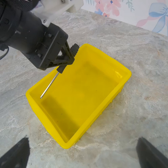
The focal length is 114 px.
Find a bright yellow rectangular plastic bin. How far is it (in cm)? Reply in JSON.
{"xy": [88, 123], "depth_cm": 25.0}
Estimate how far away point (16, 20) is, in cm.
14.0
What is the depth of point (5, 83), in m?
0.425
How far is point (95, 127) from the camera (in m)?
0.314
